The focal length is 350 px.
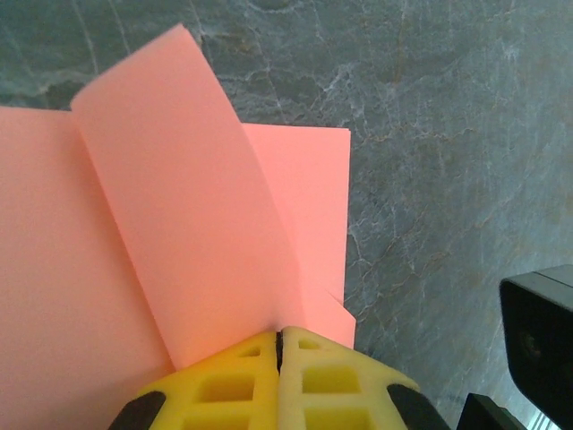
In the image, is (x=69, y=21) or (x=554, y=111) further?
(x=554, y=111)

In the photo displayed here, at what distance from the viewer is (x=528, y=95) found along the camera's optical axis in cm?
23.9

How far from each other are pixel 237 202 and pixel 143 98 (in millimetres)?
28

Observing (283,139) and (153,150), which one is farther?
(283,139)

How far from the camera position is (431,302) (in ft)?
0.540

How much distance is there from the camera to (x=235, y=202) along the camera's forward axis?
0.078 meters

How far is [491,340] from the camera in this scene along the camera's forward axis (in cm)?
24.4

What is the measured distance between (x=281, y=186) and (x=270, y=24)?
0.039m

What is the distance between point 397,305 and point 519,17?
19.3 centimetres

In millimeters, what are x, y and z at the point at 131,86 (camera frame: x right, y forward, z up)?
(-26, 61, 22)

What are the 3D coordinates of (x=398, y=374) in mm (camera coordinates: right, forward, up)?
(22, 67, -30)

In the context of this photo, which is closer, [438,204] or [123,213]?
[123,213]

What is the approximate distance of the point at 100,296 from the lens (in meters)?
0.062

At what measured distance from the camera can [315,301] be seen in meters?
0.103

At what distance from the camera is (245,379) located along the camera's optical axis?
2.79 inches

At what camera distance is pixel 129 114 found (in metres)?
0.061

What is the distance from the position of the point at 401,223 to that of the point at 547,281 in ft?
0.161

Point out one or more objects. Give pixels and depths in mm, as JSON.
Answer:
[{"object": "paper", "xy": [180, 206], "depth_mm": 68}]
